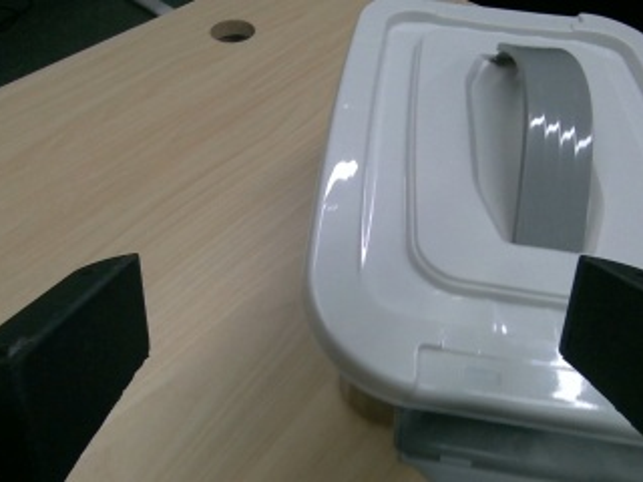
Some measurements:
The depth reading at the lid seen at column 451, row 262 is 154 millimetres.
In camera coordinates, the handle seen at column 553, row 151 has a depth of 169 millimetres.
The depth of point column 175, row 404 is 246 millimetres.
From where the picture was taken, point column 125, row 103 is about 401 millimetres away.
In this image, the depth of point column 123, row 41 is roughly 462 millimetres.
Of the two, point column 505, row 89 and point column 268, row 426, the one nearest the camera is point column 505, row 89.
